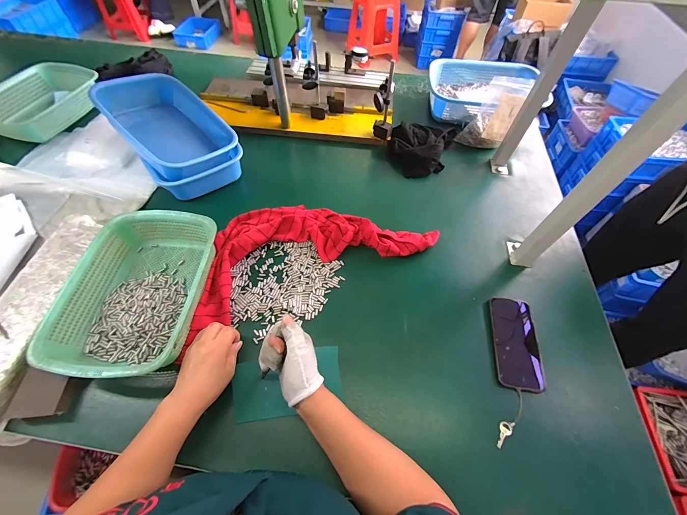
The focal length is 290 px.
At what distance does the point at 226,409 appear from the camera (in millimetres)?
456

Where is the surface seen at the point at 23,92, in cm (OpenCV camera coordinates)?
(-90.7, -46.6, 82.4)

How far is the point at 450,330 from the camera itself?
53.6 cm

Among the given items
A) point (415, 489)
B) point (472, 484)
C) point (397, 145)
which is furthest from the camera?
point (397, 145)

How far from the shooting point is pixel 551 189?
0.75 metres

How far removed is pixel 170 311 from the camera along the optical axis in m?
0.52

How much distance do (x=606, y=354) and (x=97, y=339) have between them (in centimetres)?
89.5

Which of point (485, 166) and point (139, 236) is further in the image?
point (485, 166)

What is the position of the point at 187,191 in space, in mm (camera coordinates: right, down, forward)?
(-356, -152, 665)

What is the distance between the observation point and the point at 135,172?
78.1 cm

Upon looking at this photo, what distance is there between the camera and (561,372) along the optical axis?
51.8cm

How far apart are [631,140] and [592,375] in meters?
0.39

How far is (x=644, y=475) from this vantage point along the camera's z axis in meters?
0.42

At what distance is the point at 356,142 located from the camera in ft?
2.79

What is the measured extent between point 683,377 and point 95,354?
173.8cm

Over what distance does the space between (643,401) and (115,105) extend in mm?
1862

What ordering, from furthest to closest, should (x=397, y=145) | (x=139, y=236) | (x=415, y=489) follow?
(x=397, y=145)
(x=139, y=236)
(x=415, y=489)

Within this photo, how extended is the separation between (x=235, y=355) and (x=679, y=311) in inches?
43.86

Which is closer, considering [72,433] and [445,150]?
[72,433]

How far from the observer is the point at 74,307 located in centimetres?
48.5

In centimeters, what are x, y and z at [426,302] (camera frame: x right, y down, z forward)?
(16.0, 8.7, 56.2)

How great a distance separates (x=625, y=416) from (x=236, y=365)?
0.63 metres

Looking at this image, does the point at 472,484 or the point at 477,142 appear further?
the point at 477,142
